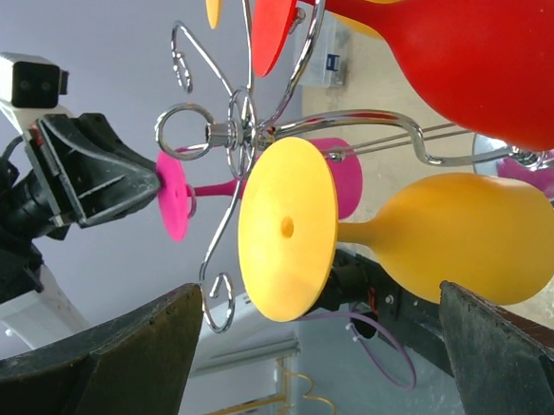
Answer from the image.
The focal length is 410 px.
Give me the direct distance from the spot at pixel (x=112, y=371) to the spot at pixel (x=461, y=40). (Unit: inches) roughly 7.3 inches
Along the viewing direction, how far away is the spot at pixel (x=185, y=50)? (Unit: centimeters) Close to 81.7 centimeters.
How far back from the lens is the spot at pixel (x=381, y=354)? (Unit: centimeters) I'd say 67.0 centimeters.
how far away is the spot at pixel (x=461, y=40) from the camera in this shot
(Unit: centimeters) Looks like 18.0 centimeters.
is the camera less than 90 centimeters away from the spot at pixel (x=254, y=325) Yes.
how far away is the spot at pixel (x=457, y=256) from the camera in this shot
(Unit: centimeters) 19.4 centimeters or so.
